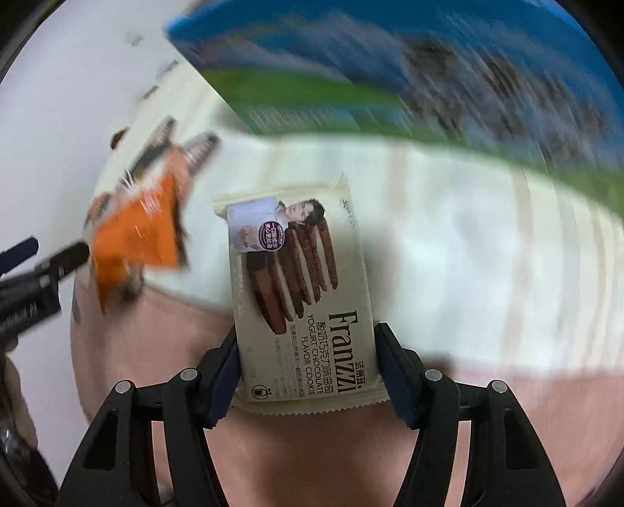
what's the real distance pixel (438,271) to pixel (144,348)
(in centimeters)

21.6 centimeters

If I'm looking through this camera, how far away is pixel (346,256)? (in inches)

4.0 inches

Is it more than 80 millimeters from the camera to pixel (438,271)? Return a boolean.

True

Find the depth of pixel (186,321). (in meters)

0.146 meters

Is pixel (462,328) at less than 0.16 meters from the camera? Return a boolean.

True

